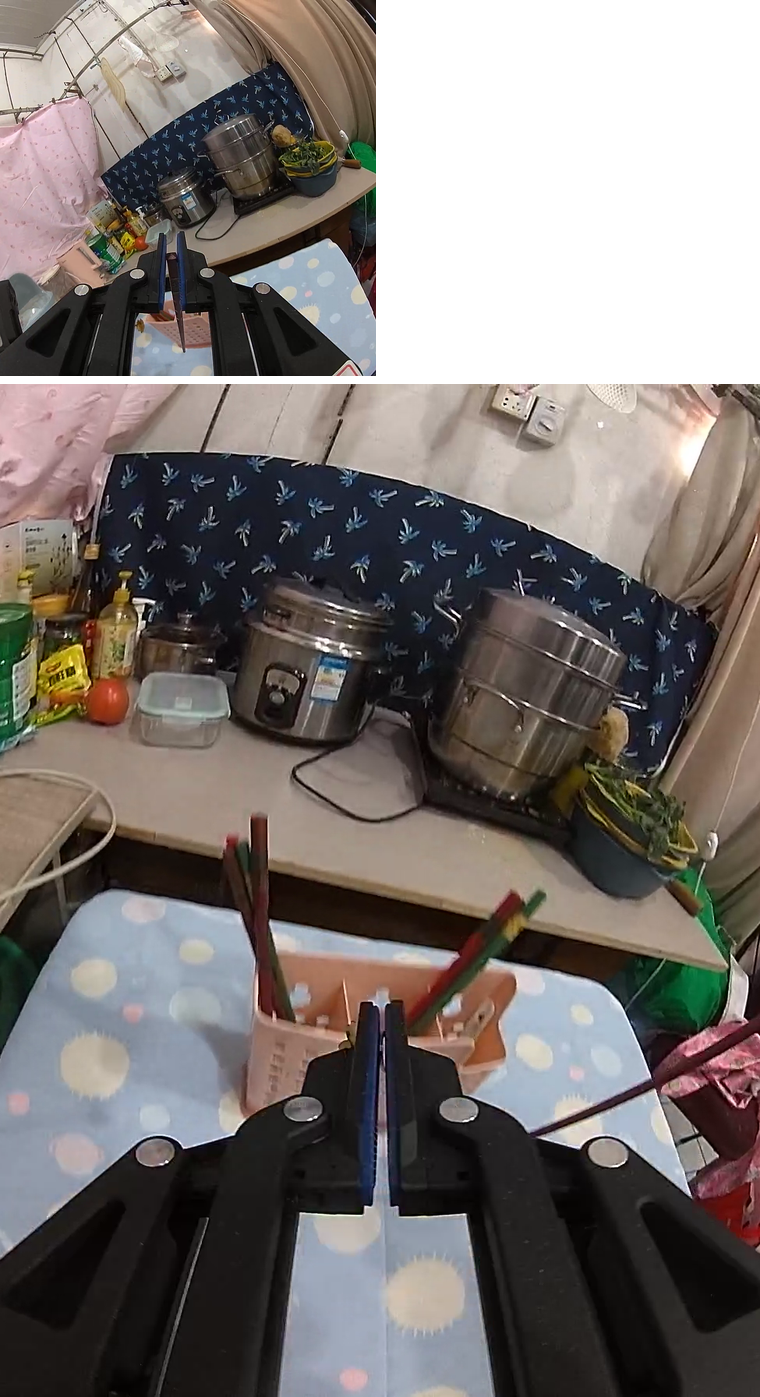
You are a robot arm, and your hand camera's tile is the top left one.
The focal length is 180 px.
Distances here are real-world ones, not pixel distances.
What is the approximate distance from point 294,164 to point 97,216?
3.783 feet

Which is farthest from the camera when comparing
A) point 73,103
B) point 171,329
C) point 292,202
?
point 73,103

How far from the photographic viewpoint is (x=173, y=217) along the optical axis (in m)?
0.910

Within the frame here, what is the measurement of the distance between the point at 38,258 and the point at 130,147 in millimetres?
949

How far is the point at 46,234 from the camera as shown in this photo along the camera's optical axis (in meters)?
0.682

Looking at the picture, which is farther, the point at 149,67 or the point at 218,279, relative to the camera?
the point at 149,67

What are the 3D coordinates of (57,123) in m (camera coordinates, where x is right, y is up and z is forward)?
(-0.866, 0.448, 0.913)

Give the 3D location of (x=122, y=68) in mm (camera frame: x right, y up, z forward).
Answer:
(-456, 878, 1034)

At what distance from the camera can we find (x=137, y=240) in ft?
3.072

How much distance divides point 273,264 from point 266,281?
0.063m

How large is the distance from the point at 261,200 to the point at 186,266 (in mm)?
673

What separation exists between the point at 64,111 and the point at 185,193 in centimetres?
103.6

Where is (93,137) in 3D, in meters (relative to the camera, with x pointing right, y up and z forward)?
(-0.705, 0.385, 1.180)

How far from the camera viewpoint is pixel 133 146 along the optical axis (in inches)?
48.27

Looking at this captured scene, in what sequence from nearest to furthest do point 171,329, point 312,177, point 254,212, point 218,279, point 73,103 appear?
point 218,279
point 171,329
point 312,177
point 254,212
point 73,103

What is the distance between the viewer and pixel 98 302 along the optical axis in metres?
0.059

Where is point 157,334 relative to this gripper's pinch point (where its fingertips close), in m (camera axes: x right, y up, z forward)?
(-0.070, -0.394, 0.267)

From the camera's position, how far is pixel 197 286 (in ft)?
0.237

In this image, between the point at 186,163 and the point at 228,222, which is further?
the point at 186,163

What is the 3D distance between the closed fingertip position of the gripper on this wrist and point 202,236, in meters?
0.658

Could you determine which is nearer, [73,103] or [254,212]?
[254,212]

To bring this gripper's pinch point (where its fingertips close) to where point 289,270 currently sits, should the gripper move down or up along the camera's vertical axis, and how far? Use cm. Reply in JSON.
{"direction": "down", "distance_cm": 17.5}

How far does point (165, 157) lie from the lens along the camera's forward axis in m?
1.099

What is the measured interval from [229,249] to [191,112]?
0.762m

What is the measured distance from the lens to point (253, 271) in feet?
1.543

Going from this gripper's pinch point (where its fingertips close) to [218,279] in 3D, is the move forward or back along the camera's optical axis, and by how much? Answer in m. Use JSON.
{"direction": "back", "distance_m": 0.055}

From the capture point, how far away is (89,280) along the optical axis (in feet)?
2.112
